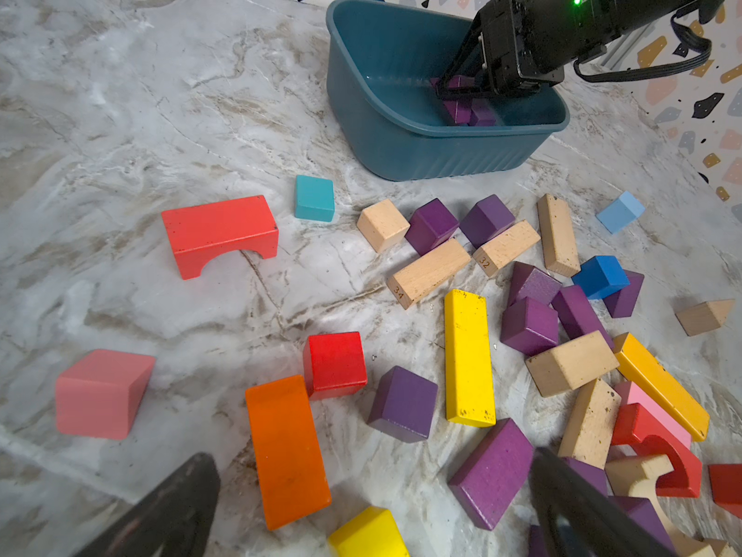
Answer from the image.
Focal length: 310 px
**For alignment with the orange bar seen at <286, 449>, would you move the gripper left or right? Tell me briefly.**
From what I can see, left.

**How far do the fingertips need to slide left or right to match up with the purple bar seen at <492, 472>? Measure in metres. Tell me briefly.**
0.070 m to the right, roughly.

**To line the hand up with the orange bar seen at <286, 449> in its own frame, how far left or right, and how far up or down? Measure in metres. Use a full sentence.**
It's 0.042 m to the left and 0.042 m down in the gripper's frame.

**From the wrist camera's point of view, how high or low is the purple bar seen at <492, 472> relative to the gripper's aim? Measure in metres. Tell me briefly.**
0.090 m down in the tool frame.

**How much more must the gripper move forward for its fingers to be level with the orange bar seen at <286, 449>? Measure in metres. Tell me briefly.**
0.036 m.

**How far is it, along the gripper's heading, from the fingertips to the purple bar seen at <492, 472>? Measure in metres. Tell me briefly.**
Approx. 0.057 m.

